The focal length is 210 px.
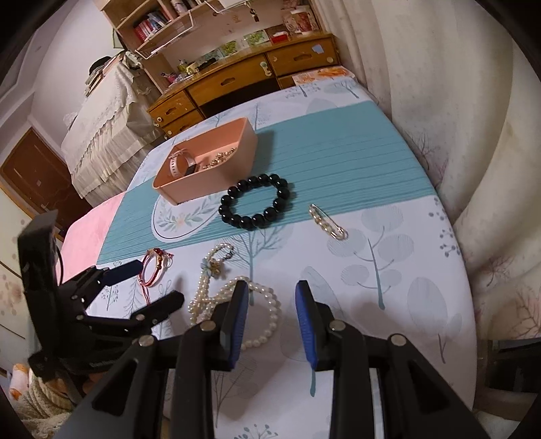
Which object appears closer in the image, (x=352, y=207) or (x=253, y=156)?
(x=352, y=207)

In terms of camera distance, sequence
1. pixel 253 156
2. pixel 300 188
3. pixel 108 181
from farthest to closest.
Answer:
pixel 108 181 → pixel 253 156 → pixel 300 188

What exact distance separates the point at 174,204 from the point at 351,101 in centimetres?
37.4

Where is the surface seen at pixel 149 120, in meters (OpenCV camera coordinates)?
(-0.873, -0.802, 1.128)

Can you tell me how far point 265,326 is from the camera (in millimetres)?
177

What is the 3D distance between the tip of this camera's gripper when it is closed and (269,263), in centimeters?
8.0

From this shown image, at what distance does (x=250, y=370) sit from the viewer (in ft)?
0.522

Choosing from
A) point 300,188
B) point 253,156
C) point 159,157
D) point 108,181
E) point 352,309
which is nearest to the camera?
point 352,309

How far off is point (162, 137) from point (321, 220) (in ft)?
4.984

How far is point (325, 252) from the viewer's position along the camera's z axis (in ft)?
0.633

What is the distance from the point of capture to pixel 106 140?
109.7 centimetres

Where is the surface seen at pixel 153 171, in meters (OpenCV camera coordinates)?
(-0.319, -0.165, 0.475)

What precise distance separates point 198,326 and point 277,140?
0.309m

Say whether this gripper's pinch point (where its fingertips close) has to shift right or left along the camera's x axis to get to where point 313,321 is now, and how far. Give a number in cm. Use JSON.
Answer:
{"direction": "right", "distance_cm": 1.7}

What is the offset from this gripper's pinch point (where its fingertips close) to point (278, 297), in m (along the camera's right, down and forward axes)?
(0.005, 0.025, 0.059)

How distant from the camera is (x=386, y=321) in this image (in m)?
0.139

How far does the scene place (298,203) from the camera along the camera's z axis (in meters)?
0.234

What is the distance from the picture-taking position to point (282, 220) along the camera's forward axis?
0.231 m

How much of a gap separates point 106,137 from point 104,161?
24.1cm

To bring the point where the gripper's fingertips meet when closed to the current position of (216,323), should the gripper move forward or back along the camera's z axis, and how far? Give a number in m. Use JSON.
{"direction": "back", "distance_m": 0.049}

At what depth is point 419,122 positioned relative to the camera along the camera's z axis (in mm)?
294

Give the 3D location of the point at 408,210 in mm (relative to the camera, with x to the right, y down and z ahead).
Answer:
(140, -23, 177)

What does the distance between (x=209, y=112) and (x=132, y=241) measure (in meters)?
1.069

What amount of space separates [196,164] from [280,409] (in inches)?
16.07

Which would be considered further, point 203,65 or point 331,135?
point 203,65

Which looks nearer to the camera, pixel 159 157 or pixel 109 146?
pixel 159 157

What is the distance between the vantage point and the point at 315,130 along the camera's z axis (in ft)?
0.970
